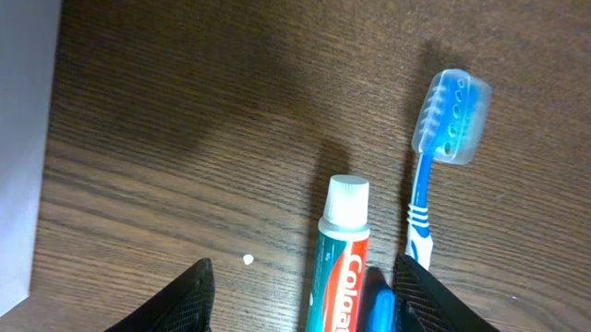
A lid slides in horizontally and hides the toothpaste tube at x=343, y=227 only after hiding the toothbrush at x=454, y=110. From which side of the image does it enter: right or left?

right

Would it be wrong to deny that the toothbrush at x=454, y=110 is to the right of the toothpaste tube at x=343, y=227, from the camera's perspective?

yes

